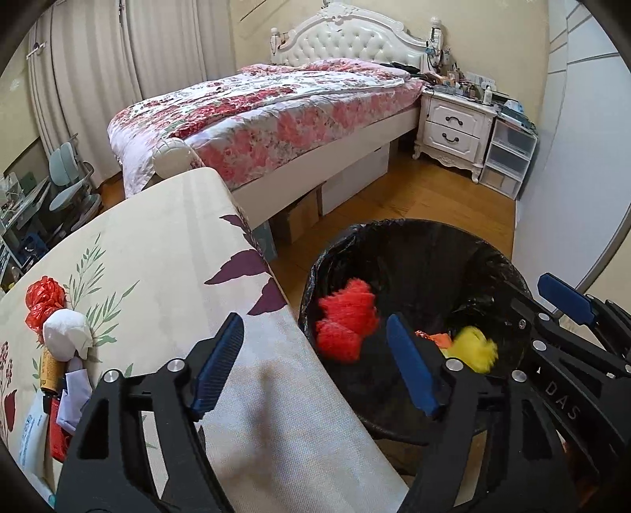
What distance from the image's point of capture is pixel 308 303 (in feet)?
0.755

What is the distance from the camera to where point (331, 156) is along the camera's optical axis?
3.130 feet

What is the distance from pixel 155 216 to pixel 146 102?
6.463 feet

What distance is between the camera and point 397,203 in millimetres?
1297

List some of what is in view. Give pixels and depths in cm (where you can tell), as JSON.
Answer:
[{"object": "blurry red ball", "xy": [346, 323]}, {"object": "table", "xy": [165, 253], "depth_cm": 19.4}, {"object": "white wad", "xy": [66, 335]}, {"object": "red crumpled bag", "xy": [42, 299]}]

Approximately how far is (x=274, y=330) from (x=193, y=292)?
70 millimetres

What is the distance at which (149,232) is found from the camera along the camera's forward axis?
216 mm

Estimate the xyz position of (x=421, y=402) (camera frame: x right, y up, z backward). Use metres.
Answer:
(0.036, -0.050, -0.066)

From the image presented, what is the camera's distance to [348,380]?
22.4 cm

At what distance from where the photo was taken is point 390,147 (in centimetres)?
149.5

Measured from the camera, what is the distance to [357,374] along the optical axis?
238 mm

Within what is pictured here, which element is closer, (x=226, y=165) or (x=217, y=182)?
(x=217, y=182)

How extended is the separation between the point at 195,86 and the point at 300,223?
5.731ft

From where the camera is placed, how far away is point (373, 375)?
244mm

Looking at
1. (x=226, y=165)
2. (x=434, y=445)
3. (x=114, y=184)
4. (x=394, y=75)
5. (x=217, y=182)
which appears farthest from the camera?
(x=114, y=184)

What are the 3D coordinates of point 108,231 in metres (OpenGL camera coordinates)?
(-0.268, 0.031, -0.228)

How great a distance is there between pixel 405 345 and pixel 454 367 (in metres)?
0.025

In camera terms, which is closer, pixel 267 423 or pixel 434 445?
pixel 434 445
